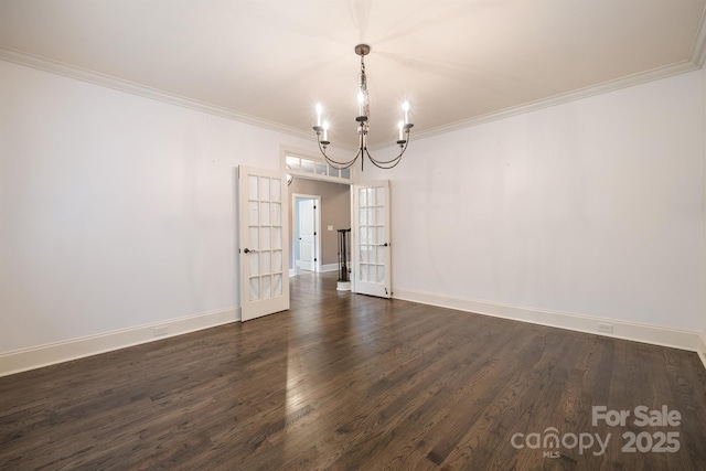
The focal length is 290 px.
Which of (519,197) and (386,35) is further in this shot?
(519,197)

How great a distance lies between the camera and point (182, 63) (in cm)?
284

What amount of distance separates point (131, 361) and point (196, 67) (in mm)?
2976

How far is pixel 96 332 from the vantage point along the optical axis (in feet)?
9.97

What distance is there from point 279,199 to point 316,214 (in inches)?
162

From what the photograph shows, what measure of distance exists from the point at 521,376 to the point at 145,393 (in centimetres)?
307

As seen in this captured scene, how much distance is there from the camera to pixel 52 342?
2809 mm

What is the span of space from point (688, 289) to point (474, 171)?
2.61 metres

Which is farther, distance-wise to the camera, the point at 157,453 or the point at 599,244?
the point at 599,244

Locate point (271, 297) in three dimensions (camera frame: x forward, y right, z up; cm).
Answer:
(443, -123, -94)

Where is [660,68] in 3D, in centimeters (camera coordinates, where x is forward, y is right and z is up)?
(297, 314, 170)

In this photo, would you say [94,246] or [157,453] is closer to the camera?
[157,453]

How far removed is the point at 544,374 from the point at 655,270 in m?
1.87

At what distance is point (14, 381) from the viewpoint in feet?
8.13

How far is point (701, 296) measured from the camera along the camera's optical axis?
2877 millimetres

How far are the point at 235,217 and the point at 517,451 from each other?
12.7 feet

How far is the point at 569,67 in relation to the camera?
2961 mm

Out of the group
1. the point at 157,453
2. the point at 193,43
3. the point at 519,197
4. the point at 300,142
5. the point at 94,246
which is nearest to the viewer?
the point at 157,453

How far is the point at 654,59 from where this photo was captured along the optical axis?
2824 millimetres

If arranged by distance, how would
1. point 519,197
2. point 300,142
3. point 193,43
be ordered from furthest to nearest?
point 300,142
point 519,197
point 193,43

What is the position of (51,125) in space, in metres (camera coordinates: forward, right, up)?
(2.82, -2.92, 1.07)

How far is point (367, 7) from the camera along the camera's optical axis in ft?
6.94

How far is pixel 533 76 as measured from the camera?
3.13 m
